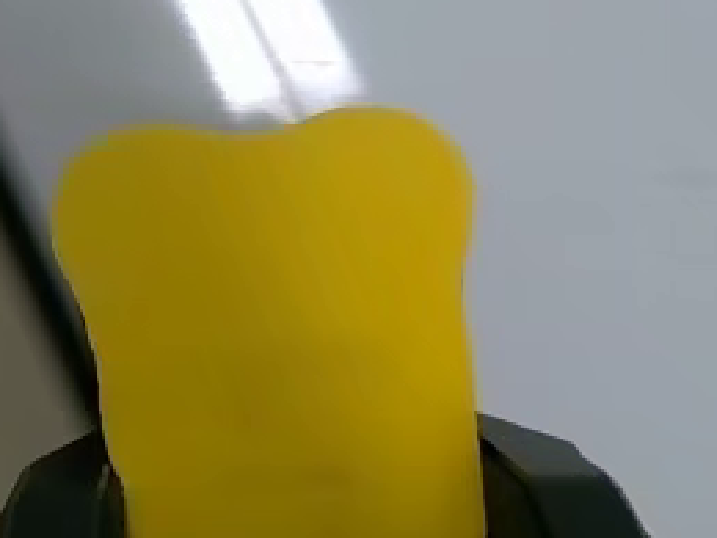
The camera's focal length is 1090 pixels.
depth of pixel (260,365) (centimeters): 8.3
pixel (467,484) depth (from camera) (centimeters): 8.3
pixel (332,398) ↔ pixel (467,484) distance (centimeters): 1.2
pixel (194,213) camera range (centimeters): 8.6
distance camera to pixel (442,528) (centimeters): 8.1
